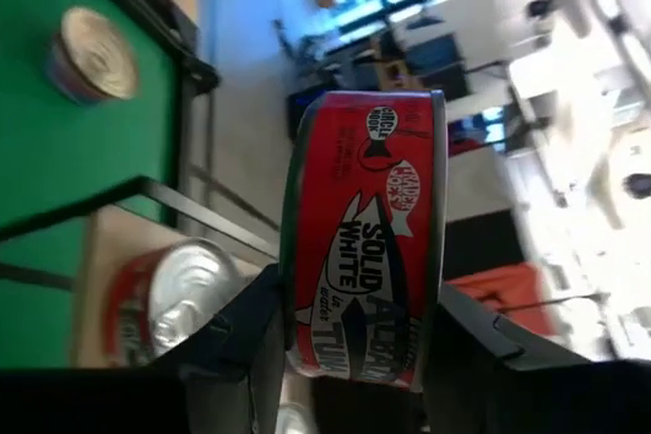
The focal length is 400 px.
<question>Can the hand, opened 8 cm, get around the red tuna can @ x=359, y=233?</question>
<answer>yes</answer>
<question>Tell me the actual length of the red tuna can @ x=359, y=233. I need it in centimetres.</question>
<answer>approx. 6.9 cm</answer>
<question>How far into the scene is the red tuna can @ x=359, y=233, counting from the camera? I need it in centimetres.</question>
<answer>approx. 8.1 cm</answer>
